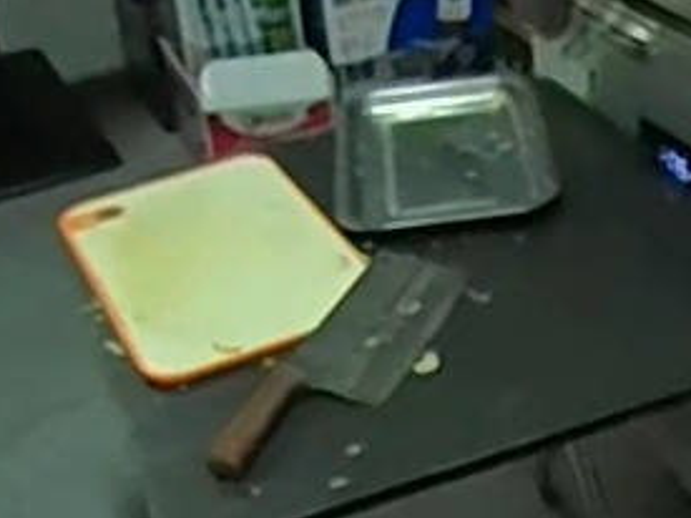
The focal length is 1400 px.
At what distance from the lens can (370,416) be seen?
109.7 centimetres

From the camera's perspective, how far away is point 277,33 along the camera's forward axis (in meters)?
2.384

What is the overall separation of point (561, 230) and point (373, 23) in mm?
1095

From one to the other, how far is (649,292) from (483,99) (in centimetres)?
43.8

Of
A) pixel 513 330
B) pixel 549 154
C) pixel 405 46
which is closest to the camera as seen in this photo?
pixel 513 330

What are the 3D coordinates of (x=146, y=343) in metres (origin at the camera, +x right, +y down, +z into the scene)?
(-0.170, 0.072, 1.210)

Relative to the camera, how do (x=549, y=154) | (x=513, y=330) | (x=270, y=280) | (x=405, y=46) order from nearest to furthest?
(x=513, y=330) → (x=270, y=280) → (x=549, y=154) → (x=405, y=46)

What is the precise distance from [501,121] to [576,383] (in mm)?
455

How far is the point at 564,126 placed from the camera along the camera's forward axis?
1463mm

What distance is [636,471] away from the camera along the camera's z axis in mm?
1481

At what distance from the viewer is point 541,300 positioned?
118.3 centimetres

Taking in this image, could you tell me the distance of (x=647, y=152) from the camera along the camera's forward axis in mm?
1412

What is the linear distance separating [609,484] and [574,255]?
0.362 metres

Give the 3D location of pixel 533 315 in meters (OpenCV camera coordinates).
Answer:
(0.158, 0.047, 1.171)

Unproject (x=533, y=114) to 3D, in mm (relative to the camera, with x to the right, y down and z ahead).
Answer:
(200, -154, 1478)

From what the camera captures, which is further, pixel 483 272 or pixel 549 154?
pixel 549 154

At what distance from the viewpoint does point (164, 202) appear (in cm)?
139.0

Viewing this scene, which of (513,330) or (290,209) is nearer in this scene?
(513,330)

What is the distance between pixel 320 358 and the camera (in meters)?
1.143

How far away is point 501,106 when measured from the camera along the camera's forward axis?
151.0 centimetres

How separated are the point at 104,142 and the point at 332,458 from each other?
1.662 meters

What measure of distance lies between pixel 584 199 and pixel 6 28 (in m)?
1.608
